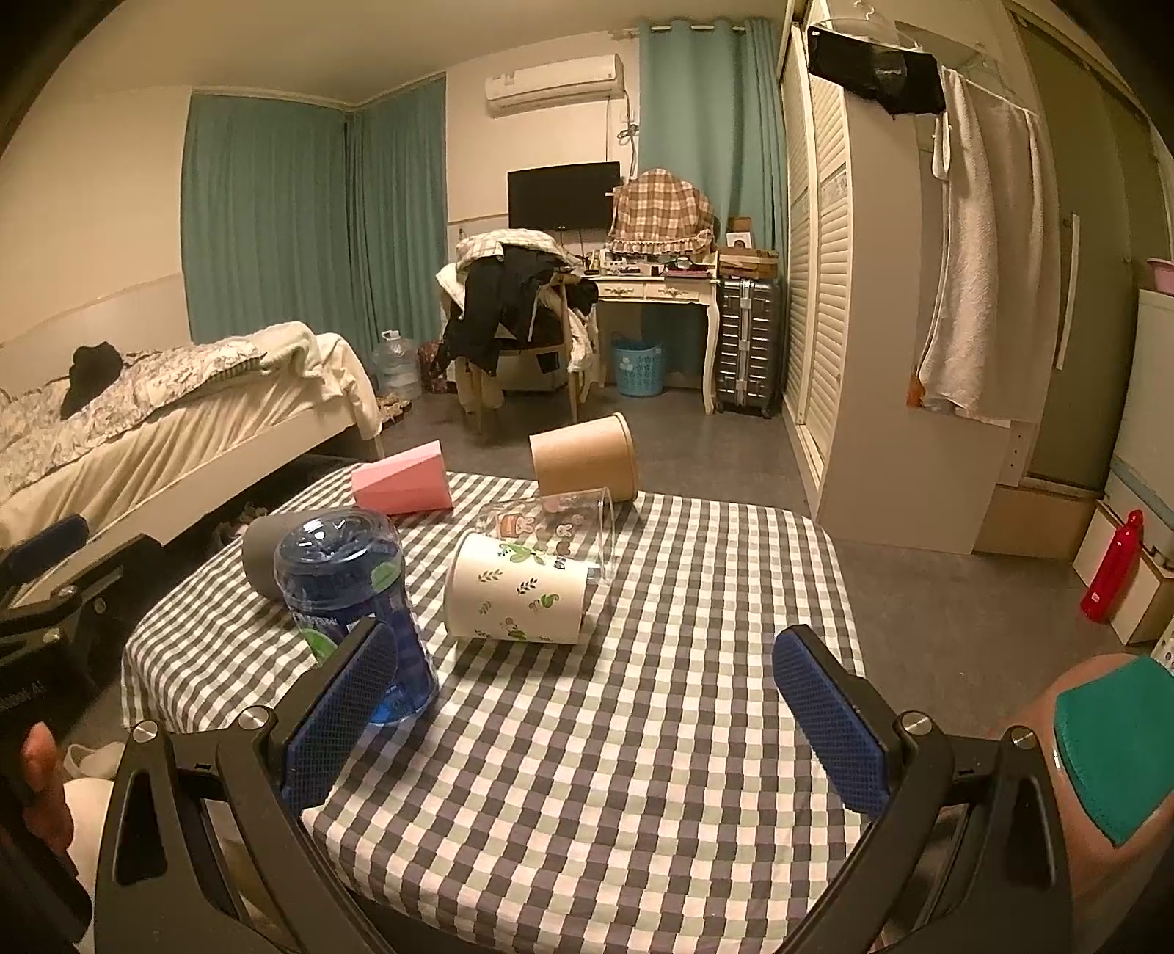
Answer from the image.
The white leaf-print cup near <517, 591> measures 81 mm across.
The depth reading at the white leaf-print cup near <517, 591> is 256 mm.
